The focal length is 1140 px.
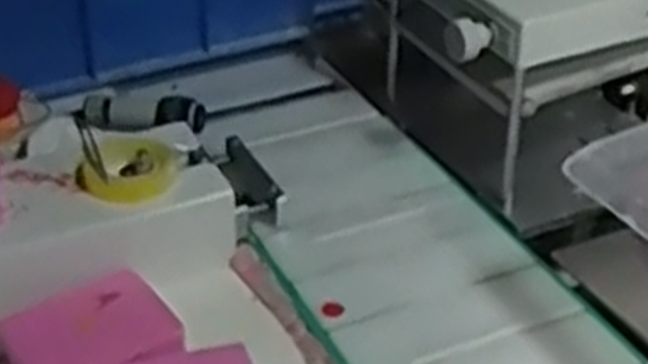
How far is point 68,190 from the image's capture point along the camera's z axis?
537 mm

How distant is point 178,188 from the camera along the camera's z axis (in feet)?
1.780

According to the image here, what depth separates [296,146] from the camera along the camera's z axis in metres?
0.648

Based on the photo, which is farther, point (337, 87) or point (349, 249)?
point (337, 87)

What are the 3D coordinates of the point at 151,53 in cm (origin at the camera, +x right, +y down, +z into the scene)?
(-10.9, -8.1, 71.2)

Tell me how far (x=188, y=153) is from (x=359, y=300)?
0.108 m

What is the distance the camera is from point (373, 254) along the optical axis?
1.820 ft

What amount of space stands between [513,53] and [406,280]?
120mm

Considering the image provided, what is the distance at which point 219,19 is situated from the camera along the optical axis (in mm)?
719

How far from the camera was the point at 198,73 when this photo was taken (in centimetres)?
71.5

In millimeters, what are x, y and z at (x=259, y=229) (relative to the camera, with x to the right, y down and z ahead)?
(-32, 23, 568)

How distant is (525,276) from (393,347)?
8.0cm

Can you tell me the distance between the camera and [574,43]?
557mm

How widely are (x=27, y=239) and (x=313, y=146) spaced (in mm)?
192

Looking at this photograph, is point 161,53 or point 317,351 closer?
point 317,351

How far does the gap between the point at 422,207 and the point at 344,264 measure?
0.195 feet

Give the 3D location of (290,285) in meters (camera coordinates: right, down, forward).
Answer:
(-0.016, 0.048, 0.539)

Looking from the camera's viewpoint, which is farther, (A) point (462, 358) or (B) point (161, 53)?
(B) point (161, 53)

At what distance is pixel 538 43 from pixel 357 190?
0.122m

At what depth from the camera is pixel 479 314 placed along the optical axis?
0.523m

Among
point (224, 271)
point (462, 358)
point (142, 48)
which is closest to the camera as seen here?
point (462, 358)

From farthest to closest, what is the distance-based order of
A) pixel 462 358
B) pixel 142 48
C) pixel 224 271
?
pixel 142 48
pixel 224 271
pixel 462 358

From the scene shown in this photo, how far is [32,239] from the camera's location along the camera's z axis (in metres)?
0.510
